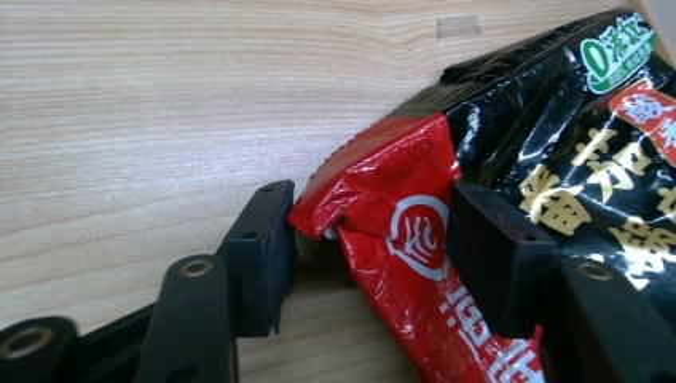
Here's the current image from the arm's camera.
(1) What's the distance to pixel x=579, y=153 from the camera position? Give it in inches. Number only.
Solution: 4.6
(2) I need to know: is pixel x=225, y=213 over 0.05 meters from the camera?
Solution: Yes
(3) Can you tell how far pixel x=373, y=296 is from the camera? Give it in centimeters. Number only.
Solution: 8.3
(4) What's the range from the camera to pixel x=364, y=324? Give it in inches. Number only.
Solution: 4.2
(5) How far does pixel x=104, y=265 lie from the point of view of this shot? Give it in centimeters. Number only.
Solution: 9.9
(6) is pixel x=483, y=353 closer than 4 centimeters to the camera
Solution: No
